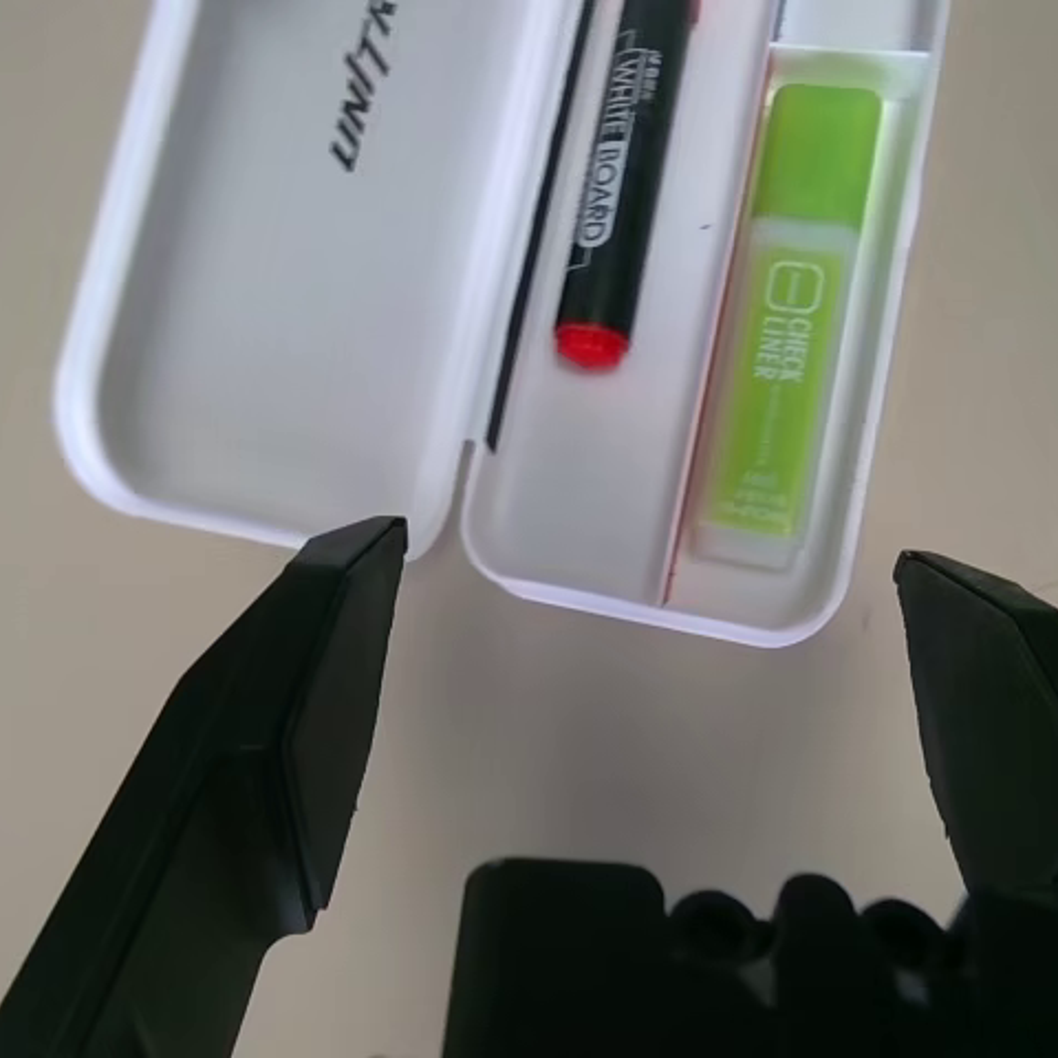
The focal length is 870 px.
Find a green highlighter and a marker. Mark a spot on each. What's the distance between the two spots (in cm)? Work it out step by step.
Green highlighter: pixel (792, 285), depth ≈ 19.4 cm
Marker: pixel (620, 186), depth ≈ 20.2 cm
Offset across the image ≈ 4.6 cm
Depth offset = 20.2 - 19.4 = 0.8 cm
Distance = √(offset across the image² + depth offset²) = √(4.6² + 0.8²) = 4.7 cm
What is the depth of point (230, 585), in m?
0.218
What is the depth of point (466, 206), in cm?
19.9
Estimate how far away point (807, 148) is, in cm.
20.0
